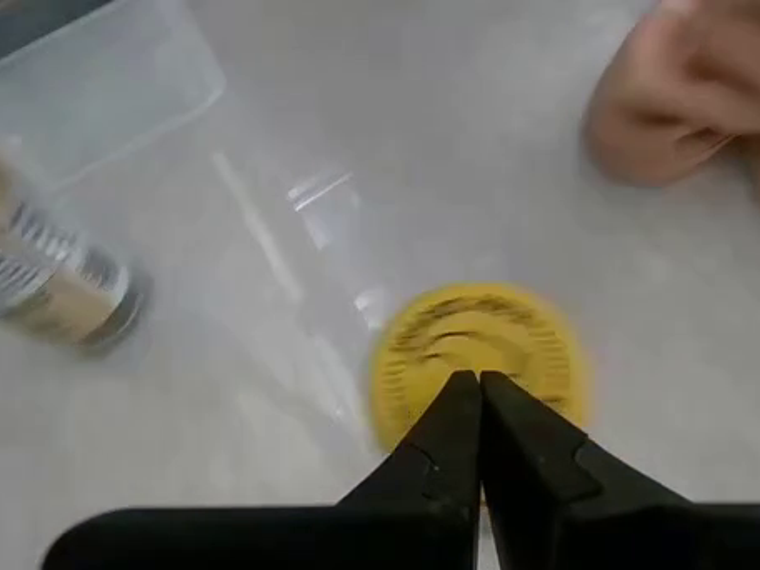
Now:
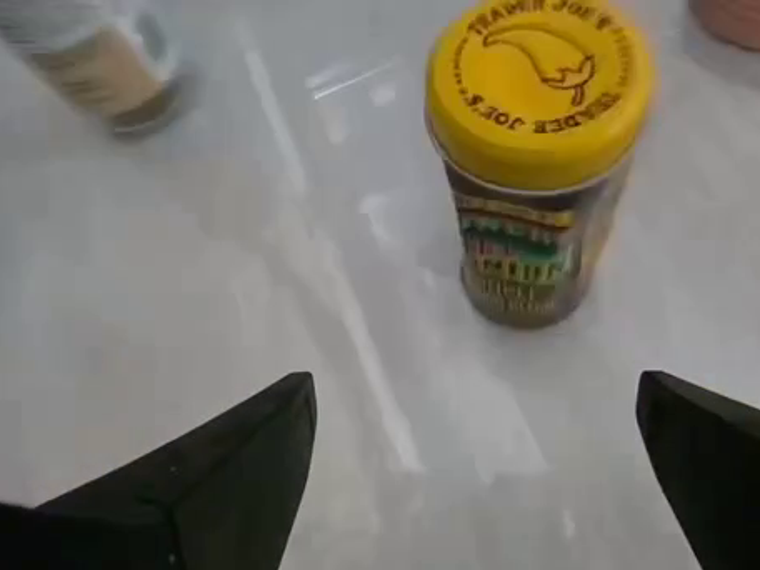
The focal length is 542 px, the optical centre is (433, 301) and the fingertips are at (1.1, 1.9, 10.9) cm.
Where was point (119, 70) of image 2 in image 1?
[74, 306]
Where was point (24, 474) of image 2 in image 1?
out of view
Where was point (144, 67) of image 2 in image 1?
[96, 297]
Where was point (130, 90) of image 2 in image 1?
[87, 319]
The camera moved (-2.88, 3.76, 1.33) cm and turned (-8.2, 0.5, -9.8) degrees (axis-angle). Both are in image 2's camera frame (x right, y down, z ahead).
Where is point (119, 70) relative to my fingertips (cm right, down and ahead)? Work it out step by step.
Match in image 1: (74, 306)
Lens distortion: small
Corrected for the turn = (74, 306) rotated by (8.2, -0.5, 9.8) degrees = (72, 165)
Parallax in y = 165 − 70 = 95 px
Pixels from centre = 165 − 301 = -136 px
Depth = (focal length × move down − pixels from centre × move ahead) ÷ parallax = (542 × 3.76 − (-136) × 1.33) ÷ 95 = (2037.92 − (-180.88)) ÷ 95 = 2218.8 ÷ 95 = 23.4 cm
Right of the camera ≈ -13.8 cm
Down from the camera ≈ -10.1 cm
From the fingertips = (right, down, depth) − fingertips = (-13.8, -10.1, 23.4) − (1.1, 1.9, 10.9) = (-14.9, -12.0, 12.5) cm
Is that point where the fingertips would close? no
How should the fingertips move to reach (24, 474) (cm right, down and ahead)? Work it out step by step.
Match in image 1: out of view, so can't triangulate
Depth ≈ 21.5 cm
Right of the camera ≈ -16.5 cm
Down from the camera ≈ 6.9 cm
From the fingertips = (right, down, depth) − fingertips = (-16.5, 6.9, 21.5) − (1.1, 1.9, 10.9) = (-17.6, 5.0, 10.6) cm
Is that point where the fingertips would close? no
